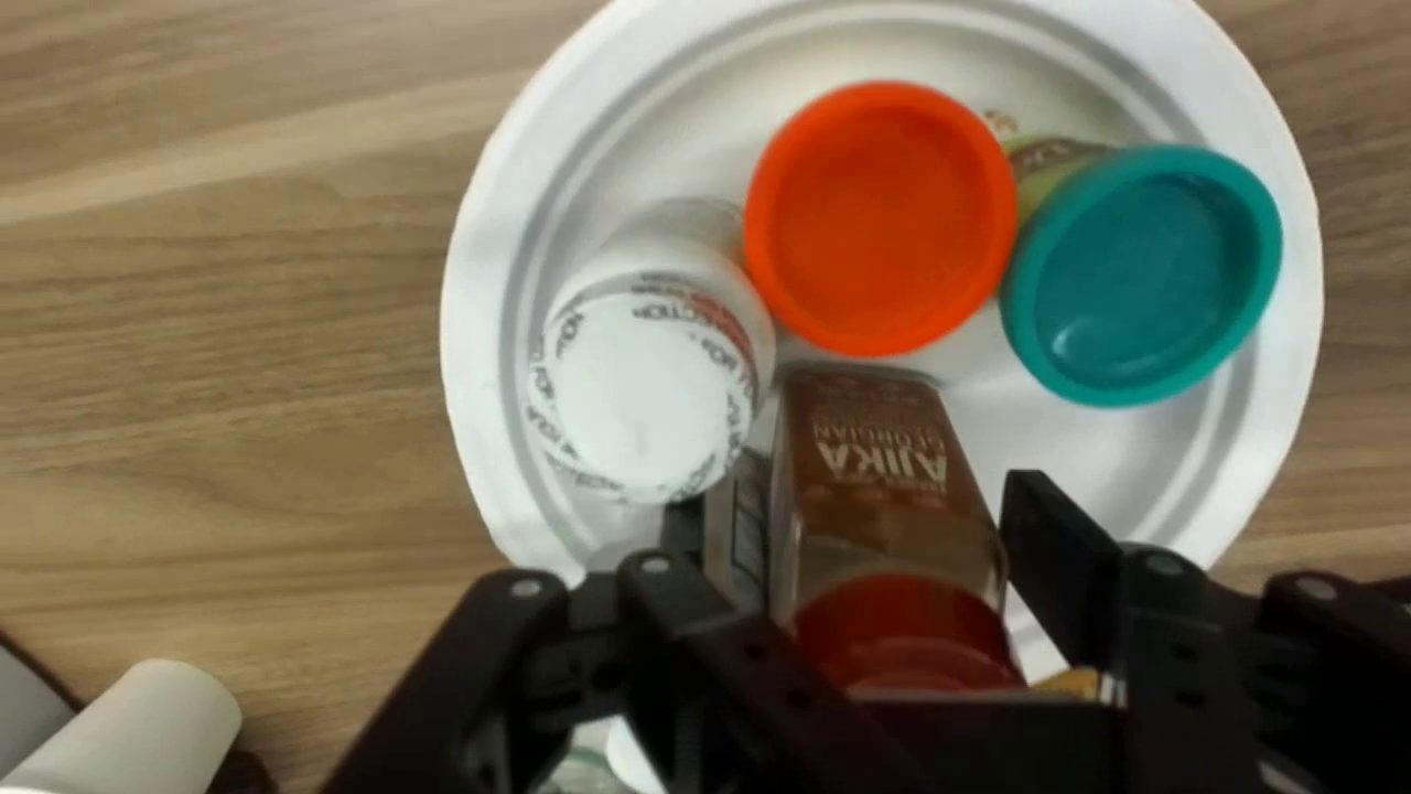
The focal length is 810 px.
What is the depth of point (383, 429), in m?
0.247
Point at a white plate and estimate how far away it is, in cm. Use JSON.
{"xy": [644, 119], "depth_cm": 18.6}
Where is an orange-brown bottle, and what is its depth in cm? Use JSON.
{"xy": [889, 555], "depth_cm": 14.7}
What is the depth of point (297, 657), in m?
0.293
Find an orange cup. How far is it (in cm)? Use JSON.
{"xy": [879, 207], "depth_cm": 15.1}
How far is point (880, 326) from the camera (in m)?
0.161
